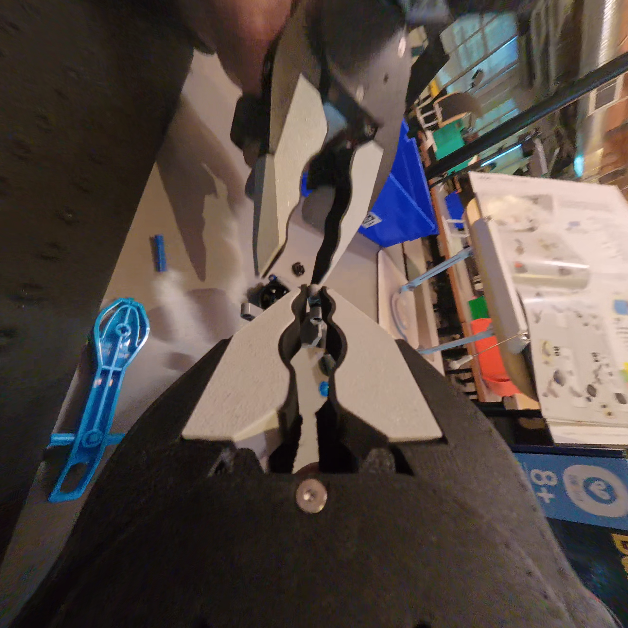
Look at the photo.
distance camera to the surface at [363, 527] ... 0.05 m
the surface at [8, 531] compared to the surface at [370, 79], nearer ... The surface at [8, 531]
how much farther the surface at [548, 375] is than the surface at [4, 457] ... 0.21 m
true distance the surface at [4, 457] to the surface at [370, 79] ... 0.24 m
